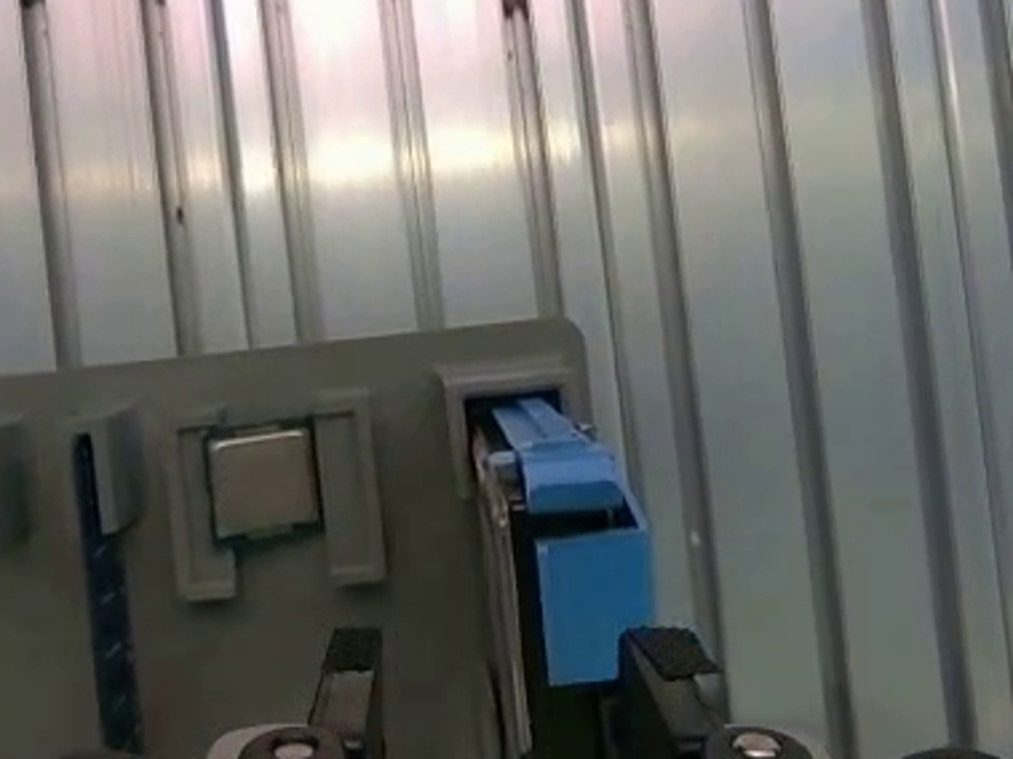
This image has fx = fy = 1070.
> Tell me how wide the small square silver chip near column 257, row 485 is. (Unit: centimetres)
3.2 centimetres
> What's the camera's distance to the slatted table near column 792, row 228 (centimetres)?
35.6 centimetres
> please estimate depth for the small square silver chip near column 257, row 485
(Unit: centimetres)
33.0 centimetres
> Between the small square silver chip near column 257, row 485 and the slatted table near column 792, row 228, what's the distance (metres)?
0.195 metres
